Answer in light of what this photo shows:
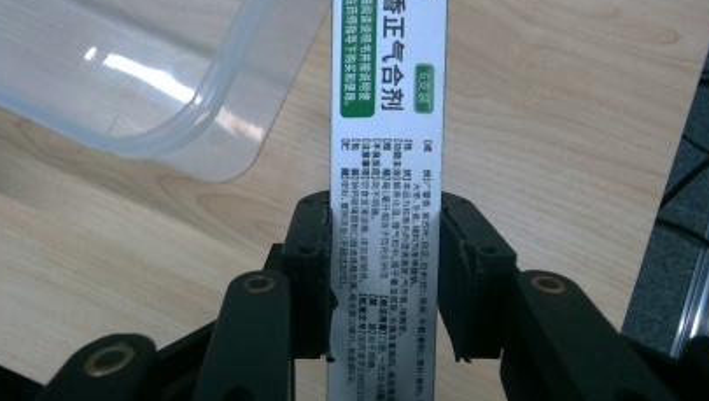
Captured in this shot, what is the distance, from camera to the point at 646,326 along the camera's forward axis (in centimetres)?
93.7

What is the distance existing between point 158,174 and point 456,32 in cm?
21.3

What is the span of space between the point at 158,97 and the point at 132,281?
11.6cm

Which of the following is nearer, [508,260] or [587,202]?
[508,260]

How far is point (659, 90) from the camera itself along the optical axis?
0.823ft

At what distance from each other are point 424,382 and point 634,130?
0.791 feet

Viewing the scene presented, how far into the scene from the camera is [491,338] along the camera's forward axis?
0.259 feet

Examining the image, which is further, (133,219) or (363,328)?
(133,219)

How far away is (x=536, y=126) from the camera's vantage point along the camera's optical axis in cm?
24.5

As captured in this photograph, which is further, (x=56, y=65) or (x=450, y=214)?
(x=56, y=65)

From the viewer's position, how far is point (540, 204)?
0.784 feet

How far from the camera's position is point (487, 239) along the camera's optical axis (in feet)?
0.265

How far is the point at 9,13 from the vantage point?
0.803 feet

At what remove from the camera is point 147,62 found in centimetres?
24.3

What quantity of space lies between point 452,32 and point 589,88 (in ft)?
0.317

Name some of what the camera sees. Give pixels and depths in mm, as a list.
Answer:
- medicine box (387, 163): 94 mm

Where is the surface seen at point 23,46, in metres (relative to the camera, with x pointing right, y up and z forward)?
(-0.215, 0.100, 0.242)

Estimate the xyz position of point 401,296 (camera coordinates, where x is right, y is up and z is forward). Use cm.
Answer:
(1.2, -2.4, 9.5)
